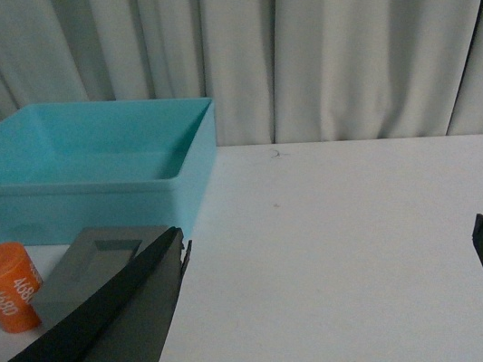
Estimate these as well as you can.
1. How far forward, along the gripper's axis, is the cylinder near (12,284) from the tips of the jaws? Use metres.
Around 0.149m.
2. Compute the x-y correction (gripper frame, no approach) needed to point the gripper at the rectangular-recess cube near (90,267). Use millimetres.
Left: 196mm and down: 201mm.
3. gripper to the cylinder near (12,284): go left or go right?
Left.
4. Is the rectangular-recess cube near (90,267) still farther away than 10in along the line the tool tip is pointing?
No.
